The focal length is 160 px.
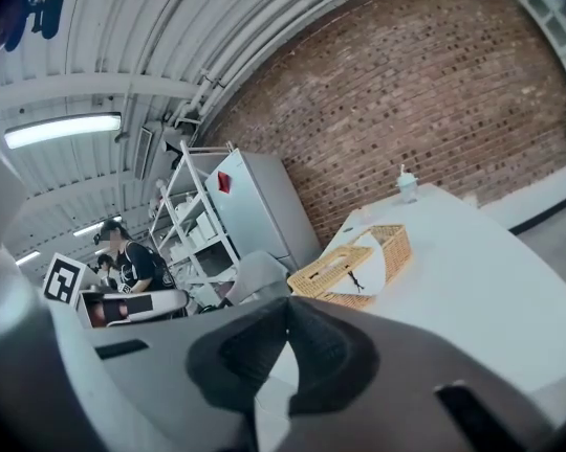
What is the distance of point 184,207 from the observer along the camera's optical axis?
67.40 inches

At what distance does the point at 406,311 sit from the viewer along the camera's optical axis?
226 millimetres

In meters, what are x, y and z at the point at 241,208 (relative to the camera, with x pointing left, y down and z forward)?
(0.316, -0.130, 1.177)

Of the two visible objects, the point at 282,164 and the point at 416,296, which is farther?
the point at 282,164

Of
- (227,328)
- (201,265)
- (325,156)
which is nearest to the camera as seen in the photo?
(227,328)

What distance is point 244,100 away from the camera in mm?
1502

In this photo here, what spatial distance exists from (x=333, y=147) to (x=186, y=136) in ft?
6.715

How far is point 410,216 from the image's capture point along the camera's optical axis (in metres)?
0.565

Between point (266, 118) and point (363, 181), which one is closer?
point (363, 181)

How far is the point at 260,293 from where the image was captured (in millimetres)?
1266

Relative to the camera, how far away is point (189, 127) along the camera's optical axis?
1.864m

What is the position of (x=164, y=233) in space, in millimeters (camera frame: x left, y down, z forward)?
(2756, 206, 3195)

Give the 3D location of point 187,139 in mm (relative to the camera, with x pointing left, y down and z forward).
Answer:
(1432, -1261, 1953)

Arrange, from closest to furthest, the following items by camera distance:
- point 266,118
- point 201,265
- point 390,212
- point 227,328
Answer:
point 227,328
point 390,212
point 266,118
point 201,265

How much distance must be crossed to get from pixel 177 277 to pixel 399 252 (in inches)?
142.03

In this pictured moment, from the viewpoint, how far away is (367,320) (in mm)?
68

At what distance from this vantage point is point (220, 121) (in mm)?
1785

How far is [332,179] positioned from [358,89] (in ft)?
2.657

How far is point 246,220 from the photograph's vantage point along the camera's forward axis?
1191 millimetres

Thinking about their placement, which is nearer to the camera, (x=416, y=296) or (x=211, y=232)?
(x=416, y=296)

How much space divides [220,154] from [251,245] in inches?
43.71

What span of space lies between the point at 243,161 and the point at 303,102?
33.50 inches

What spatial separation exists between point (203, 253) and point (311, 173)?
166.8 centimetres
